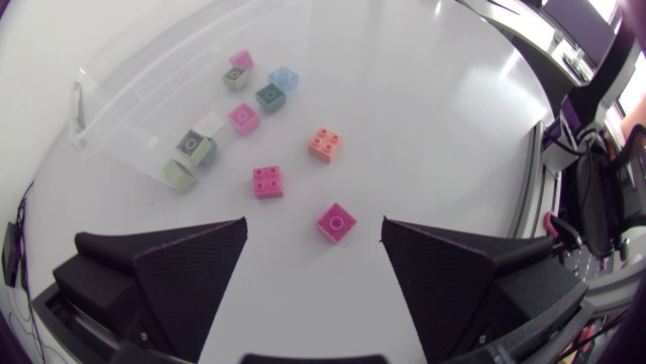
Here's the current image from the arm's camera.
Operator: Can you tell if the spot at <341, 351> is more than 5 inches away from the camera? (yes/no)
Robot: yes
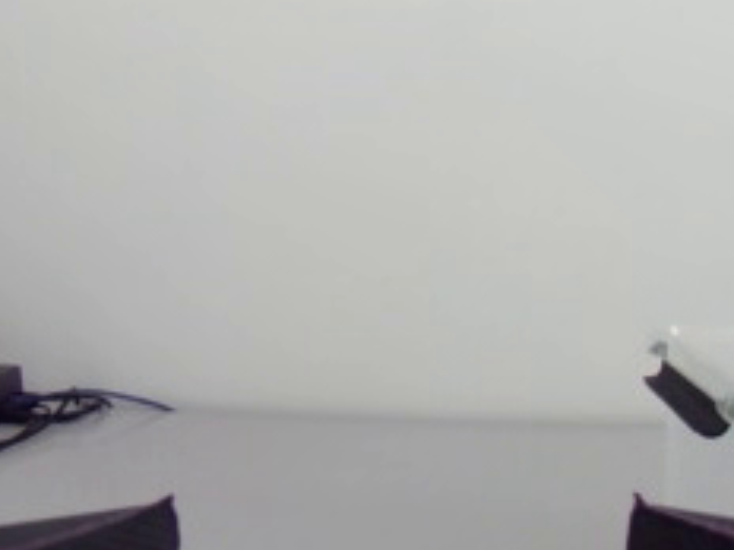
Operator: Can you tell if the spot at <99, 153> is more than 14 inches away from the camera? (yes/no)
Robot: yes
